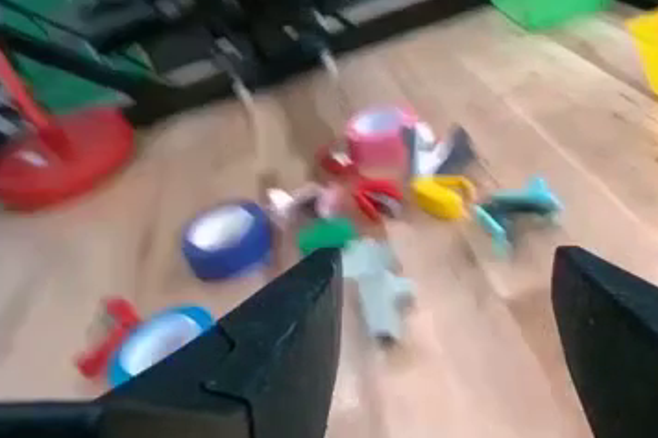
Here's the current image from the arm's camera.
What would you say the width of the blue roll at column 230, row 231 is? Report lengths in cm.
6.0 centimetres

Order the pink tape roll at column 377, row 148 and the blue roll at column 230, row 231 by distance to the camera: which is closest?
the blue roll

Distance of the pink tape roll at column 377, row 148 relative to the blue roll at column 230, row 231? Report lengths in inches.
5.2 inches

